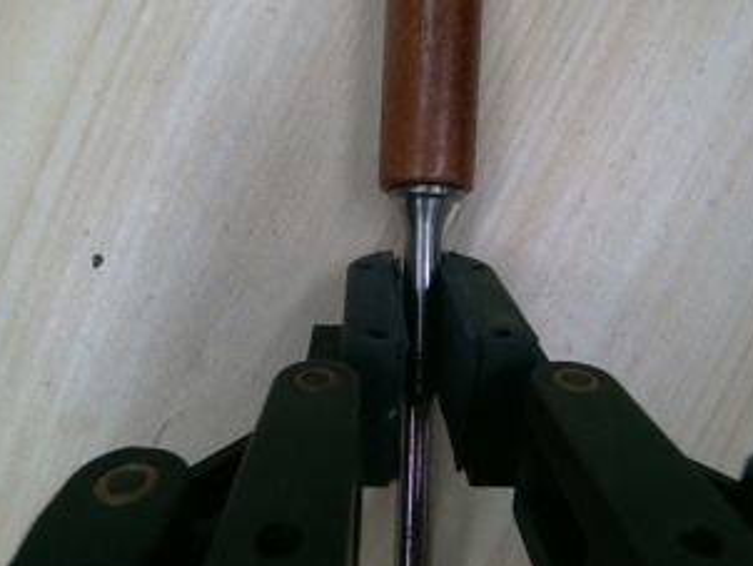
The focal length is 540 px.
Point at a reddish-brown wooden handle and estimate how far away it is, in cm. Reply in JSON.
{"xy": [432, 26], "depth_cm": 8.6}
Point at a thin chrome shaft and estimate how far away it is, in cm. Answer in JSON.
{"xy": [432, 200], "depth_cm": 9.1}
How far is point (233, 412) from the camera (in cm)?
11.4
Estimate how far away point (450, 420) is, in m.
0.09
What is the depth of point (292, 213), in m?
0.11
